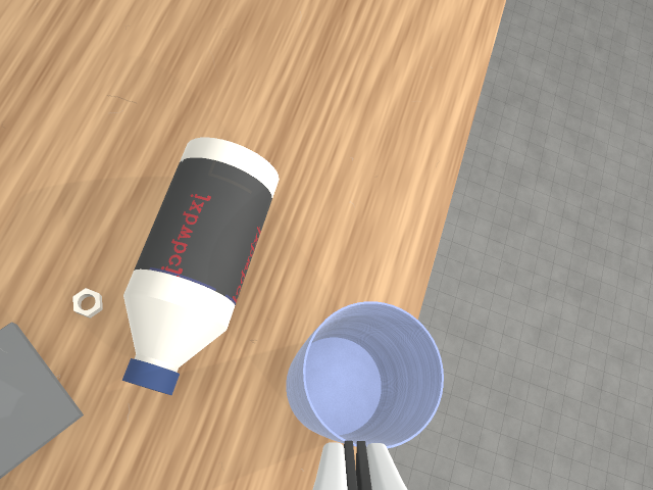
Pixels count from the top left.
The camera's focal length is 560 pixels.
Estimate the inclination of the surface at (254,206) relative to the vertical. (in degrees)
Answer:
approx. 40°
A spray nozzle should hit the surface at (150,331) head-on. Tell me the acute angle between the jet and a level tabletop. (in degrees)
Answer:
approx. 52°
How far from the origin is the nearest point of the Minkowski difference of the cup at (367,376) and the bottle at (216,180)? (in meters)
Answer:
approx. 0.046 metres
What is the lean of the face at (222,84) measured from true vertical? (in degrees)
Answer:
approx. 90°
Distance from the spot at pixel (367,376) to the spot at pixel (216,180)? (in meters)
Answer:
approx. 0.166 metres
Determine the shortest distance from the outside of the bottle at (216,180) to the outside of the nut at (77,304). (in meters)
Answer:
approx. 0.024 metres
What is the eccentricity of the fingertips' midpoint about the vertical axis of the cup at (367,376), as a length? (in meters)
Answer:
approx. 0.051 metres
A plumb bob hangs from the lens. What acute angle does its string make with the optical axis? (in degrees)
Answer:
approx. 20°
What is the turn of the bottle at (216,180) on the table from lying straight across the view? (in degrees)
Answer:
approx. 74°
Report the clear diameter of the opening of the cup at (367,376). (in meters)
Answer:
approx. 0.070 metres
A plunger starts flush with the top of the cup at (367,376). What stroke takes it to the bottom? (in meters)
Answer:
approx. 0.106 metres
